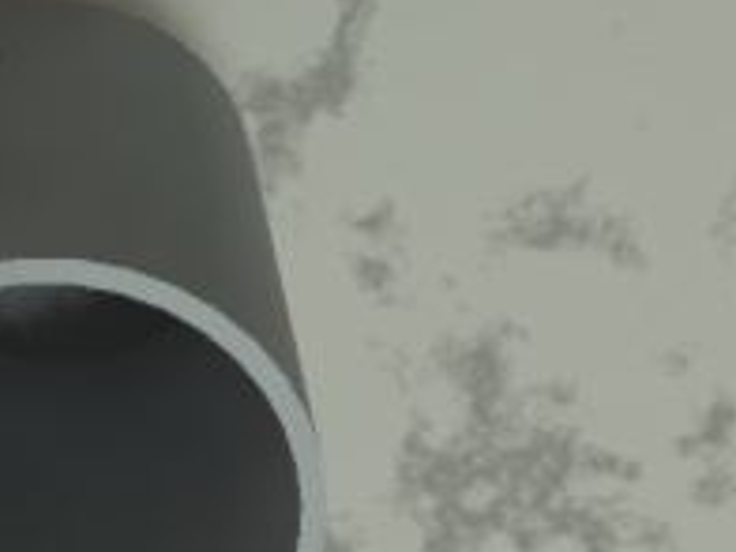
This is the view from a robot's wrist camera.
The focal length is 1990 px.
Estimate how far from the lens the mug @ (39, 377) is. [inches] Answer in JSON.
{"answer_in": 13.1}
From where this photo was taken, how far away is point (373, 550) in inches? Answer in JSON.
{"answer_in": 14.4}
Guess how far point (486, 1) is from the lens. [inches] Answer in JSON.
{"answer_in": 12.9}
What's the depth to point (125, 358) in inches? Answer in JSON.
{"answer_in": 13.2}
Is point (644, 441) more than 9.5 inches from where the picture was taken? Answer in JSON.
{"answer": true}
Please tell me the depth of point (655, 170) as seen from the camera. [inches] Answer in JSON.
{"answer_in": 13.5}
